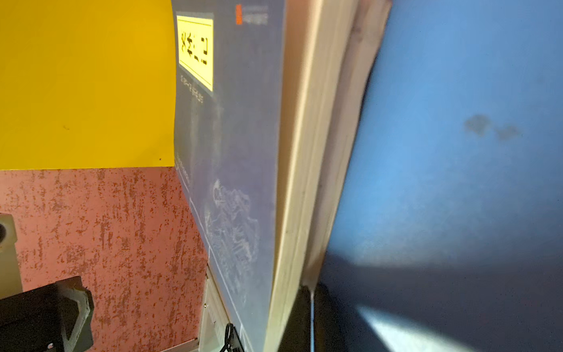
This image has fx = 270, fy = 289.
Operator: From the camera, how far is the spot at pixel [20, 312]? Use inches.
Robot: Approximately 11.0 in
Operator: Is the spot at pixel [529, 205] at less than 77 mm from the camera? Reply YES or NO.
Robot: YES
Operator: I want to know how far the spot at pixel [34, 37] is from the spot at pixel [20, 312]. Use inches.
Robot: Approximately 9.2 in
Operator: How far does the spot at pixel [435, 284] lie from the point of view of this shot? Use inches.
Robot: Approximately 2.6 in
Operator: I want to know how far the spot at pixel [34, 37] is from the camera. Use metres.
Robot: Approximately 0.180 m
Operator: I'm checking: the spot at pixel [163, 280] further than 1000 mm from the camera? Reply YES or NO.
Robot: NO
